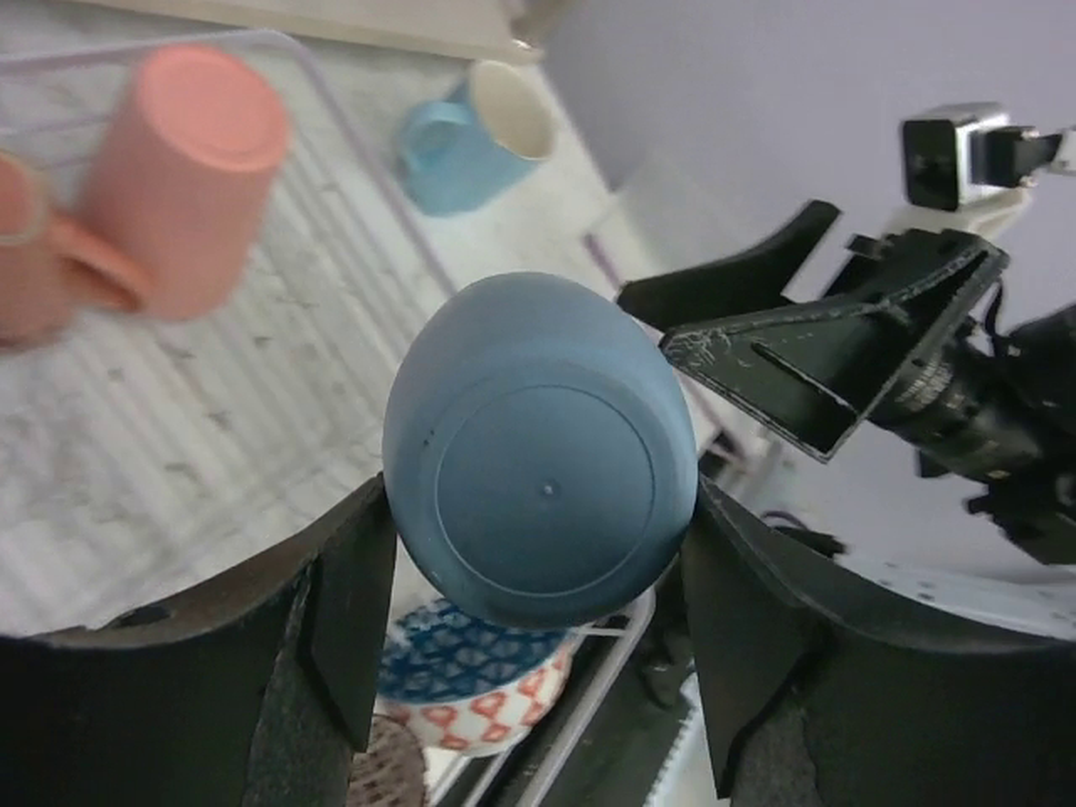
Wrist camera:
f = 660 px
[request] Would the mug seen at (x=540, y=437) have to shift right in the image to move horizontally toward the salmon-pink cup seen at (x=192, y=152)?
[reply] No.
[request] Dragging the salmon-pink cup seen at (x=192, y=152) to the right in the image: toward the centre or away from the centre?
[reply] Toward the centre.
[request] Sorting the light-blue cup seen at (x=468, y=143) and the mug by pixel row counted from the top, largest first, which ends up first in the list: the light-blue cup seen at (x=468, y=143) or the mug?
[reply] The mug.
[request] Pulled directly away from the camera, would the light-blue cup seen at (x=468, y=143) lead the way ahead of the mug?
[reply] Yes.
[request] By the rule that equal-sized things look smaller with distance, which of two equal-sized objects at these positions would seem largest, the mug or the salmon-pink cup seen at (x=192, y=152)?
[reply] The mug.
